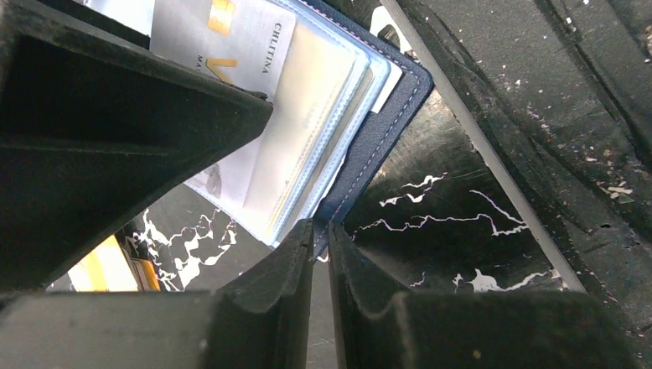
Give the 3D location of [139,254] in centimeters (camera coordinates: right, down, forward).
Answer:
(-12.8, 4.8, 24.6)

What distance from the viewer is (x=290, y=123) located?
0.437ft

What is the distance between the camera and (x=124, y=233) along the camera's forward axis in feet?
0.819

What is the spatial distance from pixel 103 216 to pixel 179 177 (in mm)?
23

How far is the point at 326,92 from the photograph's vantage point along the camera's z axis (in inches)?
4.83

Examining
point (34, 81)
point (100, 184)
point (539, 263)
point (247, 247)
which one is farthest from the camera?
point (247, 247)

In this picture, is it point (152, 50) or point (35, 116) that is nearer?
point (35, 116)

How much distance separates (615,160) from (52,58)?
0.142 metres

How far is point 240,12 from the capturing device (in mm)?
126

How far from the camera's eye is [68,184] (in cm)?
8.6

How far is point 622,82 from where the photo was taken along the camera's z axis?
0.308 feet

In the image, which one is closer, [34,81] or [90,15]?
[34,81]

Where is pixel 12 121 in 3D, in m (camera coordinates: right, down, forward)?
(-0.060, -0.012, 0.068)

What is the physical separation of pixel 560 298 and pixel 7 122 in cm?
9.2

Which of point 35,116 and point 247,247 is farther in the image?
point 247,247

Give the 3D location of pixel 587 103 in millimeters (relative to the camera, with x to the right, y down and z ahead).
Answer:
(76, -24, 105)

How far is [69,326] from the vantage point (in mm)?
31

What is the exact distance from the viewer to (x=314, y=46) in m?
0.119

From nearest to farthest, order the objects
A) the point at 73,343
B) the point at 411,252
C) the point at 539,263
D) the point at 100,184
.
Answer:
the point at 73,343 → the point at 100,184 → the point at 539,263 → the point at 411,252

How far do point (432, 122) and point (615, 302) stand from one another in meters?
0.082

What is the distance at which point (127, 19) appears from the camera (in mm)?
156

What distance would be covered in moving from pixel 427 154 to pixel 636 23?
62mm
